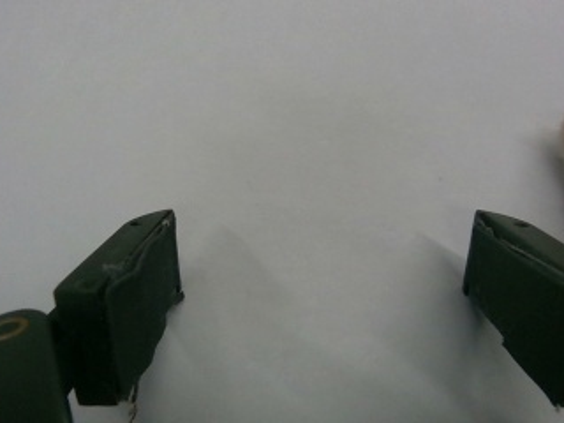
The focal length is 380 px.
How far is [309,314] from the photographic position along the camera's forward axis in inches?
3.99

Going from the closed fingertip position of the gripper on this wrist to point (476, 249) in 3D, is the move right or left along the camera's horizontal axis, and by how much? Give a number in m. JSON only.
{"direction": "right", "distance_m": 0.032}

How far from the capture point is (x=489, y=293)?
80 mm

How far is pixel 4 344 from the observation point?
0.182 ft

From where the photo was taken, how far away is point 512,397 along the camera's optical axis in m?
0.091

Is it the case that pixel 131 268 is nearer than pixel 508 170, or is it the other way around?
pixel 131 268

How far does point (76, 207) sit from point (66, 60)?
68 millimetres

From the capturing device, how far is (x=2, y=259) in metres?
0.111

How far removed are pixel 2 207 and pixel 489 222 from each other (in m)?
0.136

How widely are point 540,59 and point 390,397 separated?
0.459 feet

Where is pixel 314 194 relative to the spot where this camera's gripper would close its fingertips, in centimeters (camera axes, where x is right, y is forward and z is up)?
(-0.1, 0.6, 1.2)

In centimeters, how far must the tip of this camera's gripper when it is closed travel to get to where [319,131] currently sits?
3.8

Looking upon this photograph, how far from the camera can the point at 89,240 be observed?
0.113 m

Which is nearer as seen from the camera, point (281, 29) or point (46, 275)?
point (46, 275)

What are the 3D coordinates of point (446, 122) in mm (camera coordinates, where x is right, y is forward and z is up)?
(57, 131, 31)

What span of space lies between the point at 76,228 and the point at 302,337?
0.074 meters

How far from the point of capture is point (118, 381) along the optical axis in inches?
2.47

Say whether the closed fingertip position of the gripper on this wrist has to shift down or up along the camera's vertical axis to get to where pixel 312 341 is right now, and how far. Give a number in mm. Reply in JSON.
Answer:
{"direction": "down", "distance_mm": 27}

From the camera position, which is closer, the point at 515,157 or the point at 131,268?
the point at 131,268

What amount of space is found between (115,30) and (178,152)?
0.071 metres

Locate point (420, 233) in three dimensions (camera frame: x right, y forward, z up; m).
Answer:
(0.041, 0.112, -0.006)

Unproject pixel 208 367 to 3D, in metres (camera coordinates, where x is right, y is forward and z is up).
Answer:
(-0.018, 0.096, -0.039)

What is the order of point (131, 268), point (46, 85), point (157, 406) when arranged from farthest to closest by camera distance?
1. point (46, 85)
2. point (157, 406)
3. point (131, 268)

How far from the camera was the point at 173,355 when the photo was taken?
0.097 meters

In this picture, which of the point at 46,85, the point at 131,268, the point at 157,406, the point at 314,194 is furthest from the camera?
the point at 46,85

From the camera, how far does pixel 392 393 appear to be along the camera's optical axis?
92 mm

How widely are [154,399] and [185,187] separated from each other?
0.196ft
